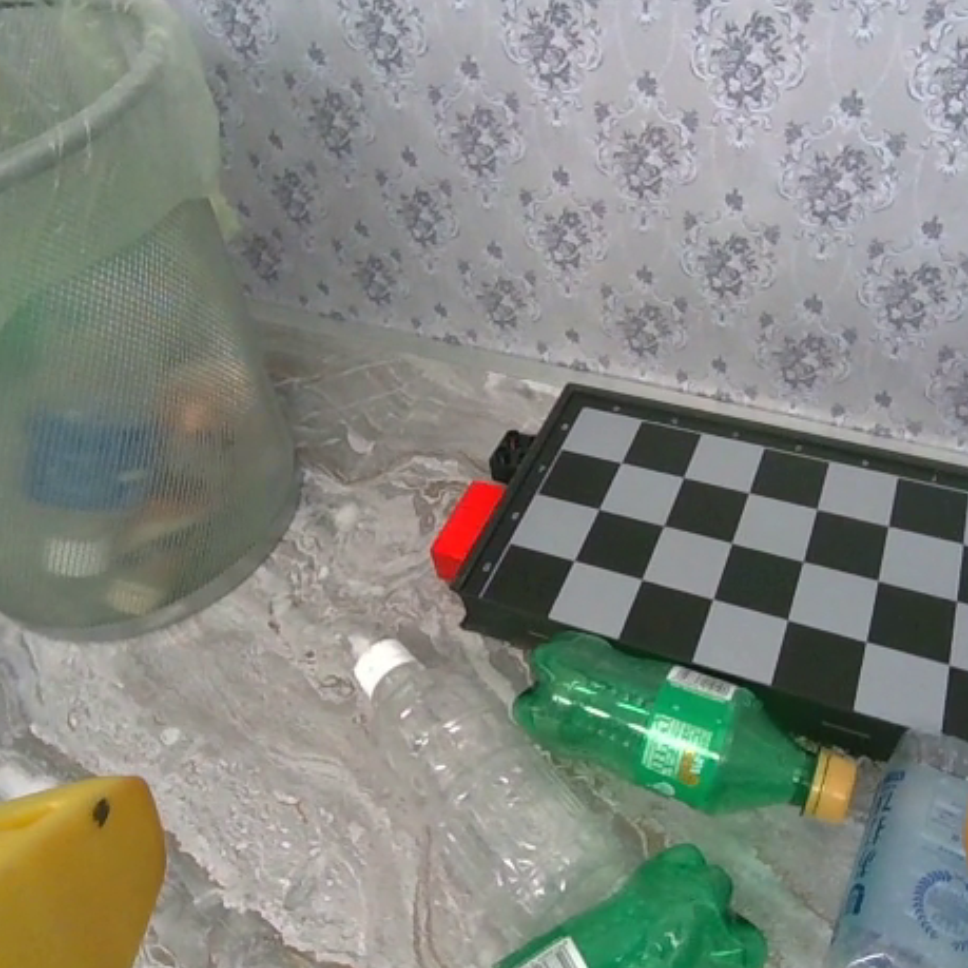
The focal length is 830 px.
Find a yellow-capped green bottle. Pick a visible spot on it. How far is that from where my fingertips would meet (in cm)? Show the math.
Where the fingertips would meet: pixel (564, 810), depth ≈ 9.3 cm
Yellow-capped green bottle: pixel (690, 734), depth ≈ 37.1 cm
Forward = object depth - fingertip depth = 37.1 - 9.3 = 27.8 cm
Right of the fingertips ≈ 6.0 cm
Down from the fingertips ≈ 7.1 cm
Straight-line distance = √(forward² + right² + down²) = √(27.8² + 6.0² + 7.1²) = 29.3 cm
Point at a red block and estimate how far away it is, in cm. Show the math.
Location: (456, 540)
Edge pixels: (437, 573), (488, 484)
Span in the image = √((488 - 437)² + (573 - 484)²) = 103 px
Real span ≈ 6.4 cm
Distance from the camera = focal length × real span / span in the image = 830 × 6.4 / 103 = 51.6 cm
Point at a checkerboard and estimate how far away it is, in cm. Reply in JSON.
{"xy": [882, 591], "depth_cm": 43.3}
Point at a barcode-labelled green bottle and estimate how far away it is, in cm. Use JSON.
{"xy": [663, 941], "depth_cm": 31.7}
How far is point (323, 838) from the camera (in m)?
0.411
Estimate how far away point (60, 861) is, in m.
0.077
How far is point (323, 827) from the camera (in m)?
0.414
